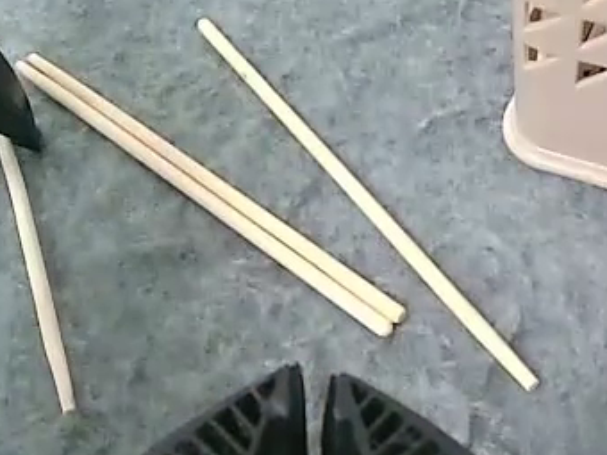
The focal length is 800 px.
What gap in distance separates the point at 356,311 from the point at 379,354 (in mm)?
15

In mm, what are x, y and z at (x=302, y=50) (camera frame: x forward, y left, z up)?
(314, 0, 68)

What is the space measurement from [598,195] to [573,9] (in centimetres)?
7.2

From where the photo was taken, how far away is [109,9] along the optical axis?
0.35 m

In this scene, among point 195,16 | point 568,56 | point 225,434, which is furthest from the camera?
point 195,16

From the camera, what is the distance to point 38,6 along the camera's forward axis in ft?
1.19

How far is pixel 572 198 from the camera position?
0.835 feet

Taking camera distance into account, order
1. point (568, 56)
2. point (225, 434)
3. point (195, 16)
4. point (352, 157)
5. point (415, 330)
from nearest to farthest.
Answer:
point (225, 434)
point (568, 56)
point (415, 330)
point (352, 157)
point (195, 16)

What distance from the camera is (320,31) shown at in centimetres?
31.7

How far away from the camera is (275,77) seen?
0.31 meters

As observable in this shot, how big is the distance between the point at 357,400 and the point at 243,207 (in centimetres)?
16.0

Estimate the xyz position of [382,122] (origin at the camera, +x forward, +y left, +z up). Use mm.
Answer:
(287, -28, 38)

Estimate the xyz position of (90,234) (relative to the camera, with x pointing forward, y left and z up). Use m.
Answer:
(0.291, 0.075, -0.003)

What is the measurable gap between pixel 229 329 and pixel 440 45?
13.2 cm

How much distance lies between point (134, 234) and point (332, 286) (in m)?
0.08

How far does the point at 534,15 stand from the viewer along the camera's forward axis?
21.9 centimetres

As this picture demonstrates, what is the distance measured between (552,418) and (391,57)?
0.15m

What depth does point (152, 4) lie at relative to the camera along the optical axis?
347 mm

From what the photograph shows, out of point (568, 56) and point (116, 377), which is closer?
point (568, 56)

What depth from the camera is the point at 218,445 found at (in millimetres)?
113

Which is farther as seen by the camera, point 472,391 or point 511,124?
point 511,124

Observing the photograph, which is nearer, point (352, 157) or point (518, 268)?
point (518, 268)

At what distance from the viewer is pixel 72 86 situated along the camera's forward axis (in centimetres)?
33.0
